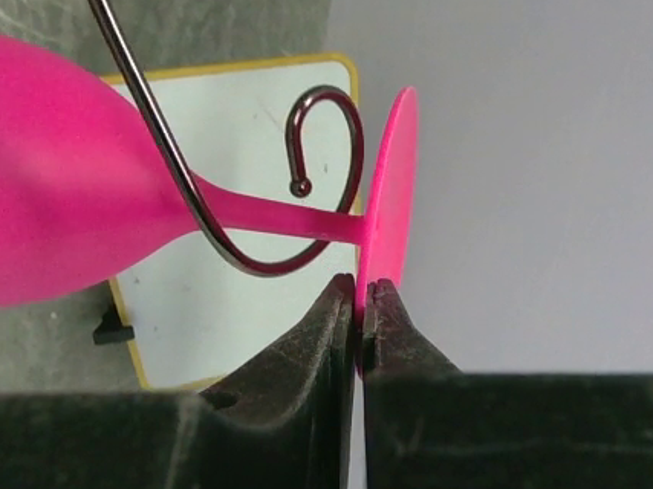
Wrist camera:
I'm wondering how far the surface at (6, 142) is from the surface at (243, 184).
Answer: 338 millimetres.
Does the surface at (124, 196) sit beyond the 80 millimetres mark from the camera? Answer yes or no.
Answer: Yes.
camera to the surface at (230, 118) distance pls
Answer: 452 millimetres.
